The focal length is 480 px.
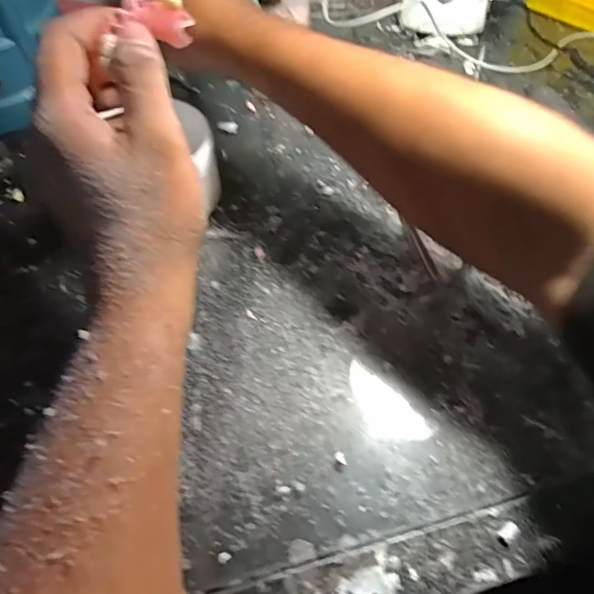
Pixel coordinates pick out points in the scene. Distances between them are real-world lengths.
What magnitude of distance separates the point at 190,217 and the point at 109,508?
121 millimetres

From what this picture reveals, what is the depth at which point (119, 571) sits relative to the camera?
194mm

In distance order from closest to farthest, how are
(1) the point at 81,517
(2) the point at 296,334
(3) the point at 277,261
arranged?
(1) the point at 81,517 → (2) the point at 296,334 → (3) the point at 277,261

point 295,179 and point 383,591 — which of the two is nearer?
point 383,591

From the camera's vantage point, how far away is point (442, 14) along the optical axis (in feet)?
1.713

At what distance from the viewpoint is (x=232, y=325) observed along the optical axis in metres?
0.327

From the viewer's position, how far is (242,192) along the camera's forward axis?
0.396m

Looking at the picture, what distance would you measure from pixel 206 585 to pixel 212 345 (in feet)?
0.421

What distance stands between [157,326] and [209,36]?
19.8 cm

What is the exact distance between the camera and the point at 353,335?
1.049ft

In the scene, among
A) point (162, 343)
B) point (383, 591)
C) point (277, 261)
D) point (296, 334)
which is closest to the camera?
point (162, 343)

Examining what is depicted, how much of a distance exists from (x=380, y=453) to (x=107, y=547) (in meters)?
0.148

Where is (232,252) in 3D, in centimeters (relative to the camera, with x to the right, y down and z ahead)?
(-4.7, -3.4, 36.1)

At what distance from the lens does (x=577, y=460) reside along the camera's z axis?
27.4 cm

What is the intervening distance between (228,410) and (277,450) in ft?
0.126

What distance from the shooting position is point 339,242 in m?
0.364

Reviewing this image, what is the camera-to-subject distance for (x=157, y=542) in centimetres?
20.9

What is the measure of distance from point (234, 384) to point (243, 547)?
0.087 m

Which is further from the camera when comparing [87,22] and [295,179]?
[295,179]

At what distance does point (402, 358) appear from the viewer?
0.311m

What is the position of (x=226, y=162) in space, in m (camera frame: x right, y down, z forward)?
(-0.061, -0.118, 0.416)

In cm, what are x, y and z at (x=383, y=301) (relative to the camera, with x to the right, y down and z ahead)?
(6.1, 0.3, 33.6)

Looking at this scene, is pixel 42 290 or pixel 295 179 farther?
pixel 295 179
